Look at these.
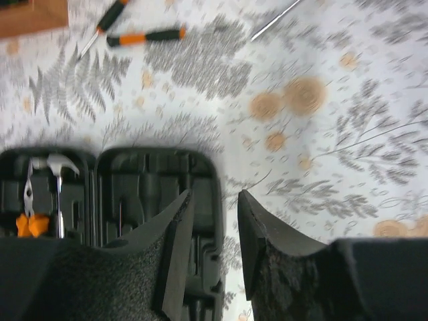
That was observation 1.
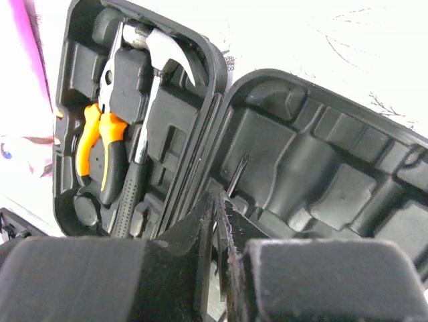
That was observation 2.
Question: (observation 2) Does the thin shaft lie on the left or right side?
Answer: left

